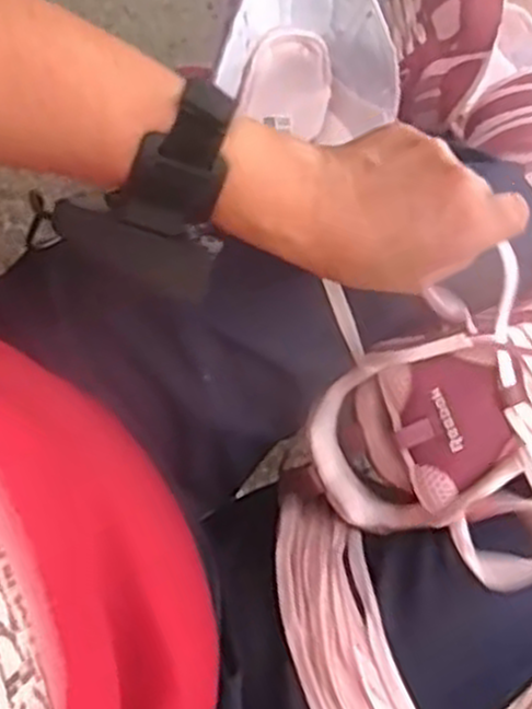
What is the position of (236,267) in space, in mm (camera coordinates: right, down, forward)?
(-15, -47, 461)

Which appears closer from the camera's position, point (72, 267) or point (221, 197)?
point (221, 197)

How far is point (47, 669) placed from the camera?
29.6 centimetres

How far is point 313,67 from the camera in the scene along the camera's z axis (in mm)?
678

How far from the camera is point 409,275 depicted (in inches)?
15.13

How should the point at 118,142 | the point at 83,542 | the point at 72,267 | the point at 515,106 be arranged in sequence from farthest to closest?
the point at 515,106, the point at 72,267, the point at 83,542, the point at 118,142

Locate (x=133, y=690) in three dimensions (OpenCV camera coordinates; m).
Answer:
(-0.048, 0.125, 0.357)

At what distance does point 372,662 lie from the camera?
1.515 feet

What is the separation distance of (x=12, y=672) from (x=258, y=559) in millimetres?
295

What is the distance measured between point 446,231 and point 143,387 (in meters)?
0.203

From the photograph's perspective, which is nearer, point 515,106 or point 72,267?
point 72,267

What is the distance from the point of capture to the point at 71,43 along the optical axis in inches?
12.81

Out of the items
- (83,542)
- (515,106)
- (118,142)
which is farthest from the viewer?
(515,106)

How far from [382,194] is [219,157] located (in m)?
0.074

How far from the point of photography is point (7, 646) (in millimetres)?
263

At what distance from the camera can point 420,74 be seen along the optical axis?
2.425 ft

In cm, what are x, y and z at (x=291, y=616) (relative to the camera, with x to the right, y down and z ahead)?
(1.6, 13.7, 48.3)

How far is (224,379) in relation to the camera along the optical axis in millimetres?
481

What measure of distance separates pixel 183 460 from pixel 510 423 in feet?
0.595

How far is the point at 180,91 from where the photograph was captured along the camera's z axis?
1.114 feet

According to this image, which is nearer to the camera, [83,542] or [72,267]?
[83,542]

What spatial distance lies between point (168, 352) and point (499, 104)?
0.401m

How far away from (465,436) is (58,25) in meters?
0.281
